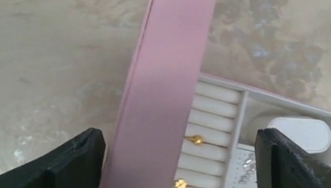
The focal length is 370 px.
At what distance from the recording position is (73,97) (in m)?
0.379

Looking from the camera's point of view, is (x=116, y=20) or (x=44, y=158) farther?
(x=116, y=20)

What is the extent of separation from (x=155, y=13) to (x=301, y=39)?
0.343 metres

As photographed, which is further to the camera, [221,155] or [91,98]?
[91,98]

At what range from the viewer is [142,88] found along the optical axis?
0.484 feet

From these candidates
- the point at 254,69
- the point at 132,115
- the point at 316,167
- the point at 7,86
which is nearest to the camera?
the point at 316,167

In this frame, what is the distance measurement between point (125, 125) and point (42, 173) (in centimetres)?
5.0

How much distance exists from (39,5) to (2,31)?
0.142 ft

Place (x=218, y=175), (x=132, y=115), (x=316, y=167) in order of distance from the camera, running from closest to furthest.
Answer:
(x=316, y=167) → (x=132, y=115) → (x=218, y=175)

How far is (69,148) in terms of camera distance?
0.121 m

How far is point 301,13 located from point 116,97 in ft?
0.824

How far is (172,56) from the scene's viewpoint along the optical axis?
5.90 inches

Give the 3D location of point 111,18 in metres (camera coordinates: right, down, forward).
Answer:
(-0.056, -0.079, 0.393)

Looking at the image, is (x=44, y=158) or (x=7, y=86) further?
(x=7, y=86)

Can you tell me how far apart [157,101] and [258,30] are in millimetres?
317

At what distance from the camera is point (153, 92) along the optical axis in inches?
5.80

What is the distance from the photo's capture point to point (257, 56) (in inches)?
16.91

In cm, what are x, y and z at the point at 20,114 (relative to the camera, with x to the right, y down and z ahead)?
(-13.6, 1.9, 36.7)

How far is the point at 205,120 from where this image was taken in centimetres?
33.7

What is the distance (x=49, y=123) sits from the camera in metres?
0.373

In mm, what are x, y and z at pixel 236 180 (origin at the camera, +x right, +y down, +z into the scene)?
(65, 78, 335)

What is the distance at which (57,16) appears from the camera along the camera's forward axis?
14.98 inches

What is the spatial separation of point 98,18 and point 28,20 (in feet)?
0.219
